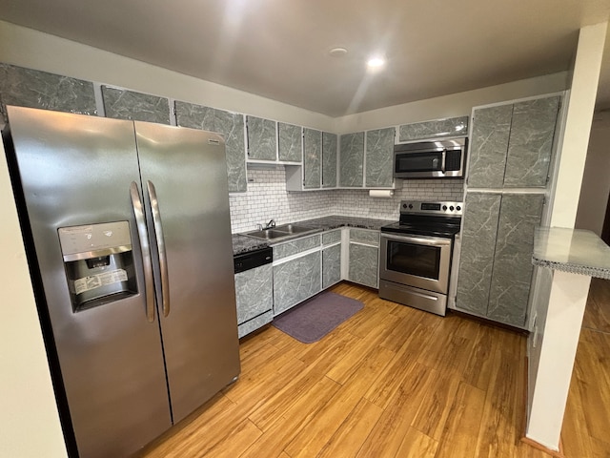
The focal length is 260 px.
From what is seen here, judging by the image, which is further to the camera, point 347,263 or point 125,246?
point 347,263

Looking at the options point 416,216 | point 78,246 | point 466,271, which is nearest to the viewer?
point 78,246

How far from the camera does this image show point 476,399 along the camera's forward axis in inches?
74.5

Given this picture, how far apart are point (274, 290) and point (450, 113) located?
9.89 ft

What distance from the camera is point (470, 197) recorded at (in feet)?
9.05

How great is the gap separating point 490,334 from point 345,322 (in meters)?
1.46

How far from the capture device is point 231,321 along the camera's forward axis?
1953 millimetres

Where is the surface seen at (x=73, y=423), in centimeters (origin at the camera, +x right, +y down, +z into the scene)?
(-112, 94, 127)

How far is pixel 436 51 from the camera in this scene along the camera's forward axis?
2.11 metres

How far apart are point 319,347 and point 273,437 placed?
37.1 inches

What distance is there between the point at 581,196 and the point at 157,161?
6244mm

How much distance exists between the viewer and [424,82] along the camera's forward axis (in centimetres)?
280

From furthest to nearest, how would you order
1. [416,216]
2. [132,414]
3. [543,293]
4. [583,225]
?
[583,225] → [416,216] → [543,293] → [132,414]

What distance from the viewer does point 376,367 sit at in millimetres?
2236

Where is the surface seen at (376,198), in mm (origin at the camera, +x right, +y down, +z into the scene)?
(1093, -462, 4031)

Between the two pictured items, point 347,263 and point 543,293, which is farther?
point 347,263

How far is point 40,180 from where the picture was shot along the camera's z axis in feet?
3.64

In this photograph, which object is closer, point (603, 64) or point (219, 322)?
point (219, 322)

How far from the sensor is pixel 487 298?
2770mm

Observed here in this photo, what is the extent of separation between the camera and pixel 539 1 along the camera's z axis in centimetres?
151

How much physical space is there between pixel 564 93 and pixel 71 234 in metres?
3.57

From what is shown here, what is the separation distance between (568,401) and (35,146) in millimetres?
3493

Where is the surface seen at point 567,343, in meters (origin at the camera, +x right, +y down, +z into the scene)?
(1.44, 0.62, 1.43)
